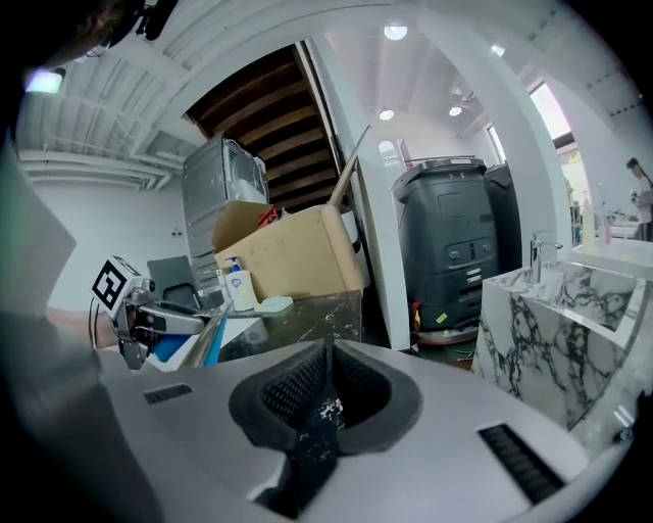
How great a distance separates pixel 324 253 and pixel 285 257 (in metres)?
0.137

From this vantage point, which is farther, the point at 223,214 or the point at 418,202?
the point at 418,202

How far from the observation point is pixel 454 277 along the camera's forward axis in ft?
2.309

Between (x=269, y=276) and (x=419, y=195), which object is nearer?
(x=269, y=276)

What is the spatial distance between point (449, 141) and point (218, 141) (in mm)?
6111

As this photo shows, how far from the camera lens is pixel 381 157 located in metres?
0.613

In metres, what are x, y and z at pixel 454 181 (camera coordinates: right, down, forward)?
(0.681, -0.454, 0.638)

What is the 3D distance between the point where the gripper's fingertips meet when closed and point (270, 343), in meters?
0.224

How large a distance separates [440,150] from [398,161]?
12.758ft

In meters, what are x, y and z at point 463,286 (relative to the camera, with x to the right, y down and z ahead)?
(0.752, 0.120, 0.695)

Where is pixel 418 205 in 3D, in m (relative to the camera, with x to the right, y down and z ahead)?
(0.494, -0.326, 0.747)

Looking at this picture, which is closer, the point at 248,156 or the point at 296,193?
the point at 248,156

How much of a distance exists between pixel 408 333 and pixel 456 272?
424 mm

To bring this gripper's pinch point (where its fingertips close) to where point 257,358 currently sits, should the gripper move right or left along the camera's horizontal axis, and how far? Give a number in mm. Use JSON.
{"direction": "left", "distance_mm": 34}

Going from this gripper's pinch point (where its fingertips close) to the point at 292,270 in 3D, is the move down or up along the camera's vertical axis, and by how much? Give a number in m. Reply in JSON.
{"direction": "up", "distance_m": 0.036}

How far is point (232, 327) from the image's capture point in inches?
15.66

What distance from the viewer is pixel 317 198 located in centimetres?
222.8

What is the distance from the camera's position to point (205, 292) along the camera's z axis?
1.492 feet

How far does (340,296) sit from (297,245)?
211 millimetres

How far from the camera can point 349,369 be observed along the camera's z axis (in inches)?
3.25

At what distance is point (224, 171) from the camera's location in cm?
82.9

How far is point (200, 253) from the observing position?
0.930 m

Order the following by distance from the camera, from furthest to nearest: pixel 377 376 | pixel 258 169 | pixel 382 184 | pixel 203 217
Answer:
pixel 258 169 → pixel 203 217 → pixel 382 184 → pixel 377 376

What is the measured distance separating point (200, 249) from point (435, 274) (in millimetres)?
1529

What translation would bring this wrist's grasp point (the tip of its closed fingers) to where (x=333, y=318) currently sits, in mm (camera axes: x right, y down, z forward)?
(17, 69, 235)

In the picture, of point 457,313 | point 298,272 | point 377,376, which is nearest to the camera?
point 377,376

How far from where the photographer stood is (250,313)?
0.489 meters
